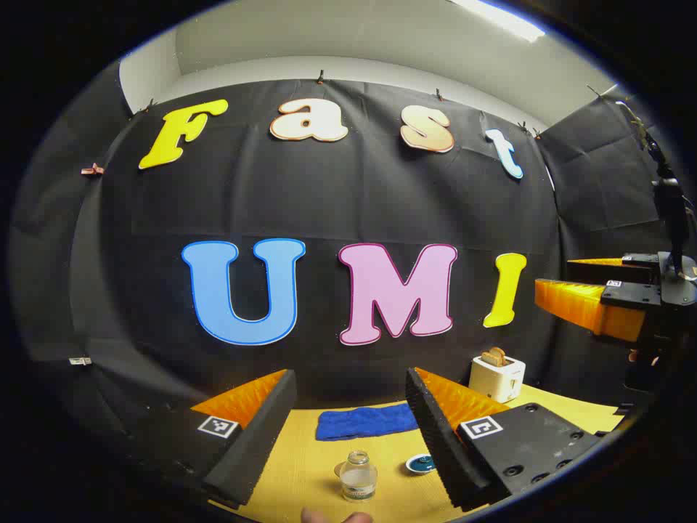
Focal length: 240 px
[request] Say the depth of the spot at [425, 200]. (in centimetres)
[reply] 63.9 centimetres
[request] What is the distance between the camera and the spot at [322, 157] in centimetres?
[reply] 60.6 centimetres
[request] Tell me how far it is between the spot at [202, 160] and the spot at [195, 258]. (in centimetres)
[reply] 34.5 centimetres
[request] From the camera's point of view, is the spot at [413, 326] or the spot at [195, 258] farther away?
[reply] the spot at [413, 326]
